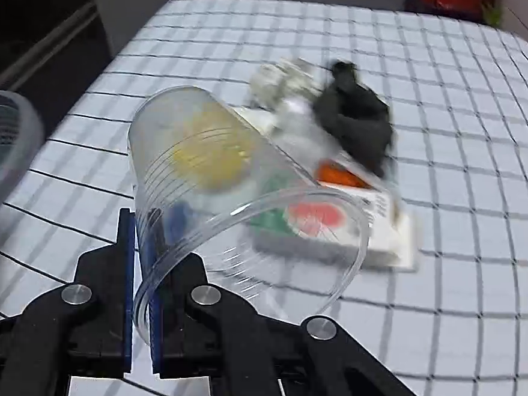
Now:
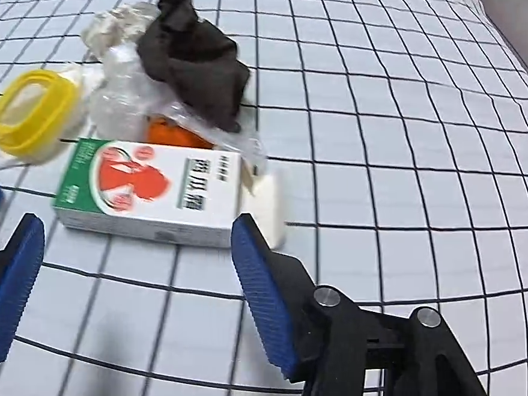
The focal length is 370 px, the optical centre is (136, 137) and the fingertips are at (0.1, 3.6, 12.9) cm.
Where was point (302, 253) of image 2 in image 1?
[428, 274]
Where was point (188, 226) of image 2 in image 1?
[360, 248]
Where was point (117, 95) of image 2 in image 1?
[293, 141]
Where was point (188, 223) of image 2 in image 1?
[361, 246]
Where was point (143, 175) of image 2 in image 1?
[327, 208]
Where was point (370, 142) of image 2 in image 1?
[475, 191]
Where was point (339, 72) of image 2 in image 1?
[452, 131]
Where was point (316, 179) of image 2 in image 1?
[438, 219]
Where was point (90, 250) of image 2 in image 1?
[272, 265]
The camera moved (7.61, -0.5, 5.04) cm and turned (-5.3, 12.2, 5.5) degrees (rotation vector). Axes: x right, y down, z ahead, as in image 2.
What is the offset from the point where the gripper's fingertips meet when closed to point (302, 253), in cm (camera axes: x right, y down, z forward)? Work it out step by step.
Match in image 1: (428, 274)
Lens distortion: too large to triangulate
Depth by eye ~ 18.0 cm
Right of the camera ~ 9.0 cm
Down from the camera ~ 6.3 cm
From the fingertips = (right, down, depth) - fingertips = (9.0, 6.3, 18.0) - (0.1, 3.6, 12.9) = (8.9, 2.7, 5.1) cm
Between the fingers? no
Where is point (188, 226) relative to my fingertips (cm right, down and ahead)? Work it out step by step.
Match in image 1: (360, 248)
Lens distortion: too large to triangulate
Depth by eye ~ 17.7 cm
Right of the camera ~ 2.6 cm
Down from the camera ~ 4.4 cm
From the fingertips = (right, down, depth) - fingertips = (2.6, 4.4, 17.7) - (0.1, 3.6, 12.9) = (2.5, 0.8, 4.8) cm
Between the fingers? no
